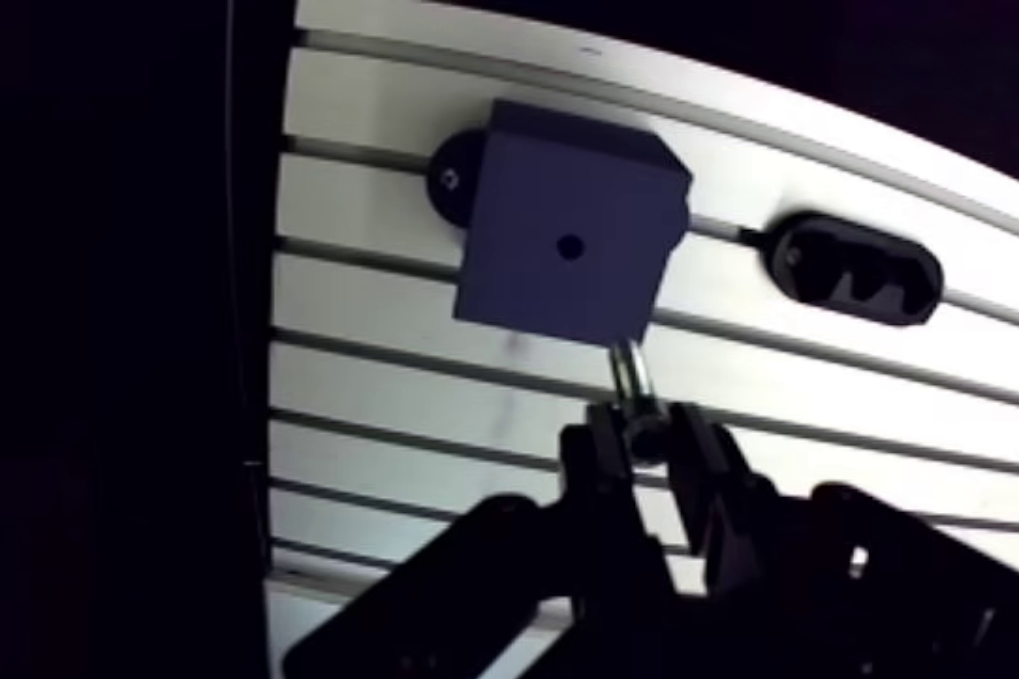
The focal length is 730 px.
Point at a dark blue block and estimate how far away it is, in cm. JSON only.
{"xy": [578, 215], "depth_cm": 25.4}
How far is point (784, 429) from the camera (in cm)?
38.9
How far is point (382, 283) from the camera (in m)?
0.344
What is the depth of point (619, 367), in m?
0.196
